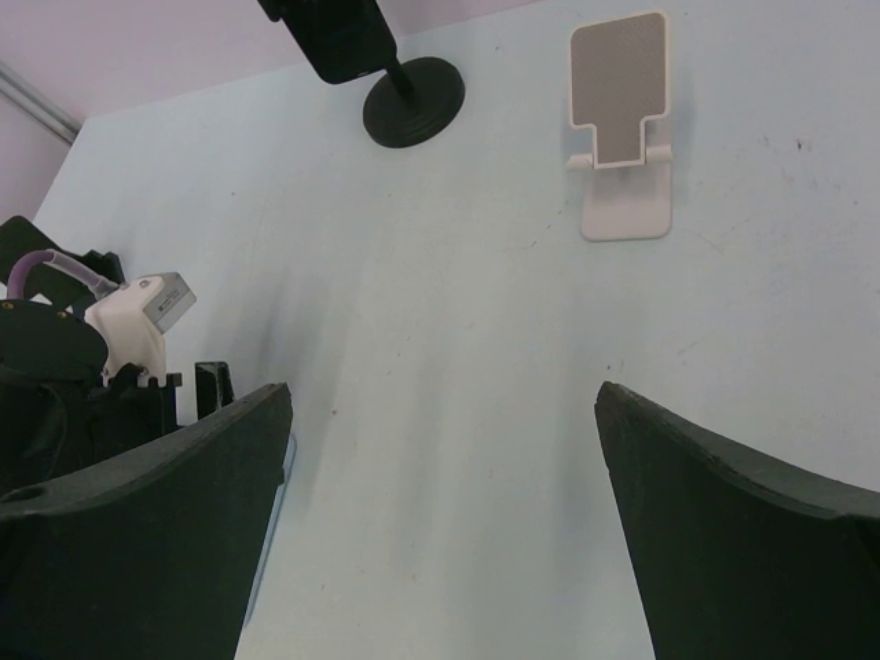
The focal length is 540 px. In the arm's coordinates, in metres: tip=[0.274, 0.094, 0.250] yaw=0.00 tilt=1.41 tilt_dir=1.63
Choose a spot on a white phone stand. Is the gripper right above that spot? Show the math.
White phone stand: at (619, 55)
Spot straight below the gripper: (582, 528)
Error right in the picture ≈ 0.079 m
Error up in the picture ≈ 0.272 m
Picture right, in the arm's axes = (cos(yaw), sin(yaw)) = (cos(0.00), sin(0.00)) = (1.000, 0.000)
Picture up, in the arm's axes = (-sin(yaw), cos(yaw)) = (0.000, 1.000)
Move = error right · picture right + error up · picture up = 0.079 · (1.000, 0.000) + 0.272 · (0.000, 1.000) = (0.079, 0.272) m
Goal = tip + move = (0.274, 0.094) + (0.079, 0.272) = (0.353, 0.366) m
Distance to move = √(0.079² + 0.272²) = 0.283 m
Lined up (within 0.02 m)? 0.283 ≥ 0.02, so no
